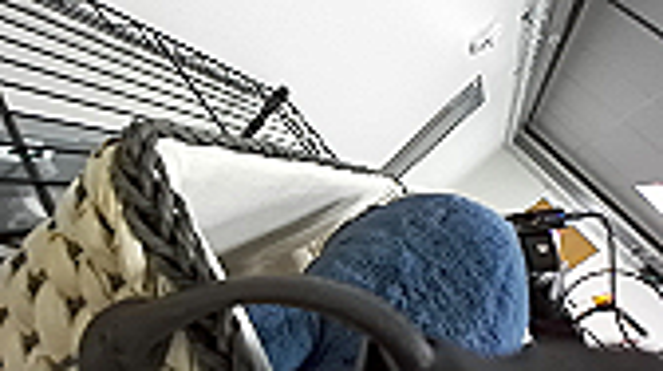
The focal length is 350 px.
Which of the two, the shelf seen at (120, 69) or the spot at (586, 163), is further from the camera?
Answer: the spot at (586, 163)
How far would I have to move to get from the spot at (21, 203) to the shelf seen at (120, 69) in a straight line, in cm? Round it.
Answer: 26 centimetres
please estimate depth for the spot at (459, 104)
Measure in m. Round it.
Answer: 1.85 metres
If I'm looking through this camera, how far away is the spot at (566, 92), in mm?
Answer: 2748 millimetres
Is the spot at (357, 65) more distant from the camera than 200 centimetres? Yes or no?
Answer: no
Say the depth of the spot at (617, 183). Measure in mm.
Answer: 3148 millimetres
